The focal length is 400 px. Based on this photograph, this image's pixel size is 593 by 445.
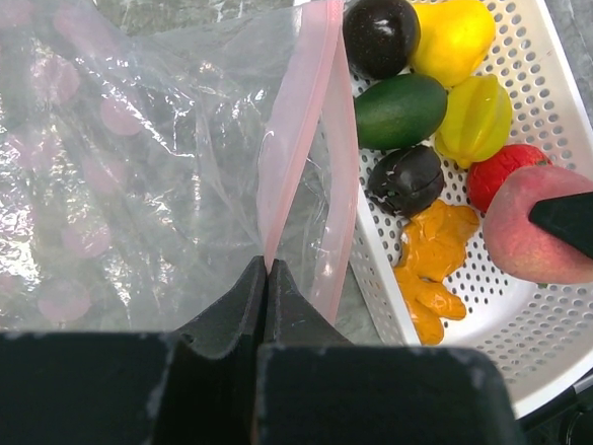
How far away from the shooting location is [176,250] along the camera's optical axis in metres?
0.287

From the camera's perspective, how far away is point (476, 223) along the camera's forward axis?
1.197ft

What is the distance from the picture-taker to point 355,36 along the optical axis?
1.031ft

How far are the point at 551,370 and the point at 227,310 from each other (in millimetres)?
313

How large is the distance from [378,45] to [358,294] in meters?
0.202

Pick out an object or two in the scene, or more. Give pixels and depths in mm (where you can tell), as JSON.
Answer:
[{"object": "green avocado", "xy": [400, 110], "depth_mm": 306}, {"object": "yellow pear", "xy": [454, 38], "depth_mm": 326}, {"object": "white basket", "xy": [370, 268]}, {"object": "clear zip-top bag", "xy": [117, 177]}, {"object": "dark plum", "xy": [380, 31], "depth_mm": 306}]

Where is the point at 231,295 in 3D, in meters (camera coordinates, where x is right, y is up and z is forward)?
(-0.017, -0.019, 0.104)

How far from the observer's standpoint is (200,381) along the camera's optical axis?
1.76 inches

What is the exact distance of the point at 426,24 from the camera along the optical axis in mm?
336

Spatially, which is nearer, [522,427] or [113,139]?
[113,139]

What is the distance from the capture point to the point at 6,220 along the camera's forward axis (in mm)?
248

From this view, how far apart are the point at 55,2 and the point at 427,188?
0.303 m

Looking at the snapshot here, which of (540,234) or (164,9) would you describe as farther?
(164,9)

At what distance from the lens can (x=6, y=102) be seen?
0.835ft

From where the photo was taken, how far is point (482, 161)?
0.357m

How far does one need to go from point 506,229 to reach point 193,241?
213mm

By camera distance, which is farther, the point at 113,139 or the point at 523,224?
the point at 113,139

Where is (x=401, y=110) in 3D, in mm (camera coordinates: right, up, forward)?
(81, 86, 306)
